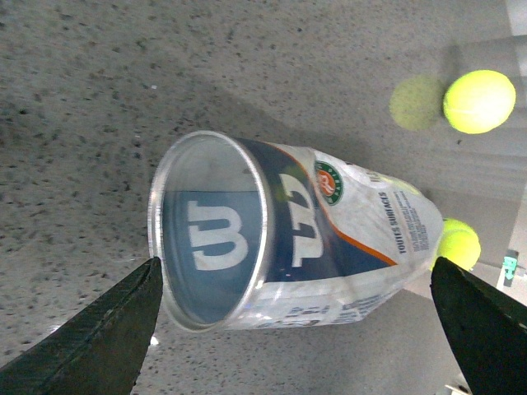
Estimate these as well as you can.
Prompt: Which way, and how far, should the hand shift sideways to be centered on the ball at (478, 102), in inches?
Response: From here, 9 in right.

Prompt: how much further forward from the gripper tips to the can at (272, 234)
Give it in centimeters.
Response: About 1 cm.

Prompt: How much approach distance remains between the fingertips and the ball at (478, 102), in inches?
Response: 11 in or so.

